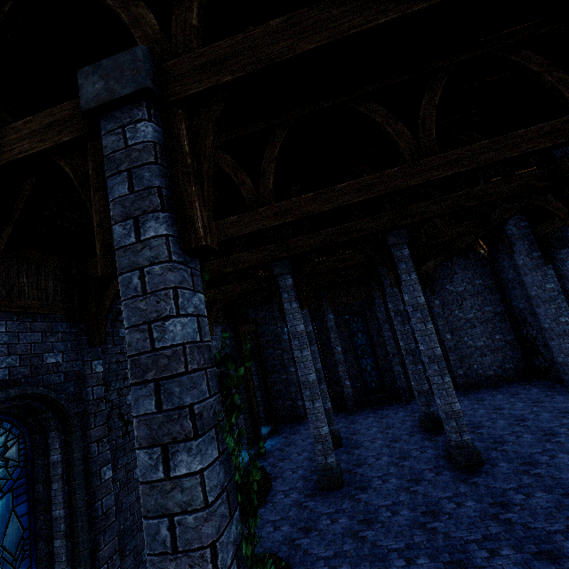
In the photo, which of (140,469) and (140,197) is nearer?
(140,469)

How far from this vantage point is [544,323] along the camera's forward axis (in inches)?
500

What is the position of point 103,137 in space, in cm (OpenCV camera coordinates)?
(-146, -119, 229)

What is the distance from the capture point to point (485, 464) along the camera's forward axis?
806cm

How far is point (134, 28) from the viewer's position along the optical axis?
8.68 ft

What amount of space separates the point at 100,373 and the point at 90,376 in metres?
0.26

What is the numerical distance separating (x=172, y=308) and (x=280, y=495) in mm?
9453

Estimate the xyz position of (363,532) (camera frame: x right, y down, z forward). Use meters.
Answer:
(1.79, 5.66, 6.48)

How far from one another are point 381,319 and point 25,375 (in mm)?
15536

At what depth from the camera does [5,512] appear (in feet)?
13.4

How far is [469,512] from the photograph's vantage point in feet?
20.9

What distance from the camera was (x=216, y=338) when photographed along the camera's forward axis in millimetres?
11570

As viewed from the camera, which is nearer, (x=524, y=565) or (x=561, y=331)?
(x=524, y=565)

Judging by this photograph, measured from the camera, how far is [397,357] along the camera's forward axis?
16.1 metres

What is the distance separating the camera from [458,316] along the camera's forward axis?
52.2 ft

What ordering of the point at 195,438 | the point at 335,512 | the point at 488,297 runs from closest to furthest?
the point at 195,438, the point at 335,512, the point at 488,297

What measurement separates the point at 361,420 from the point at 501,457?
6754mm

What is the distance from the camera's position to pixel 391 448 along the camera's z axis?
34.1 feet

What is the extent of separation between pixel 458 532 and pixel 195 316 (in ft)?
24.5

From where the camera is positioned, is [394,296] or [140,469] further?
[394,296]

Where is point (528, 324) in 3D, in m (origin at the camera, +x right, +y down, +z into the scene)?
(12.20, 2.02, 14.23)

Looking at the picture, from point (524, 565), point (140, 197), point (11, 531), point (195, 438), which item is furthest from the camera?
point (524, 565)

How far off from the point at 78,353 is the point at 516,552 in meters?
8.83
